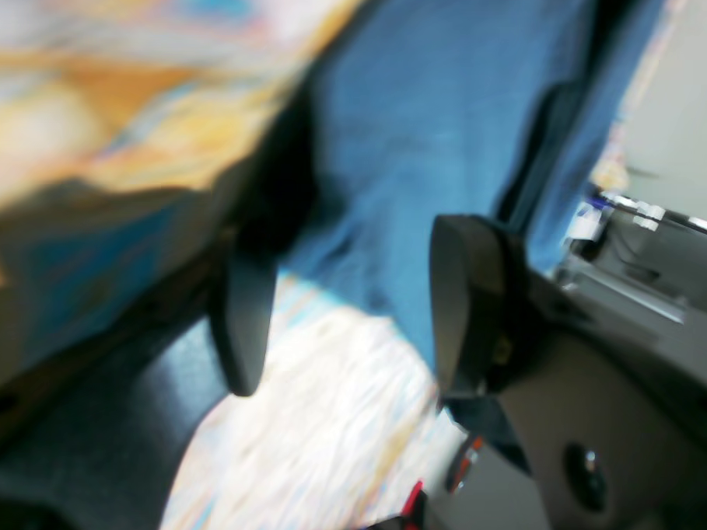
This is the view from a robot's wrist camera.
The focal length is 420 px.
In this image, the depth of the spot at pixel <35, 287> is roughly 7.5 cm.
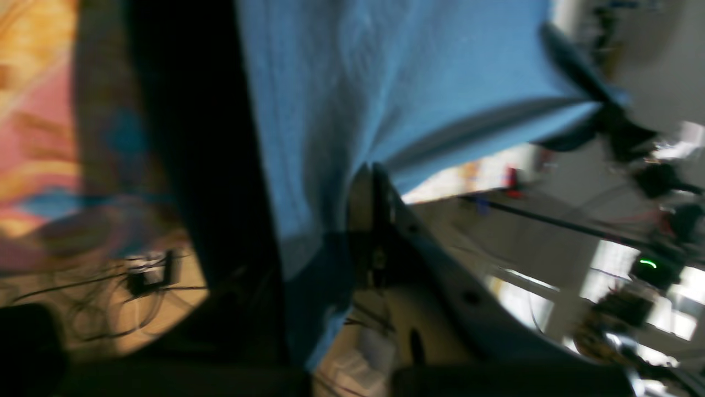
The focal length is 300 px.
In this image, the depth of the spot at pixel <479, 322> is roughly 5.8 cm.
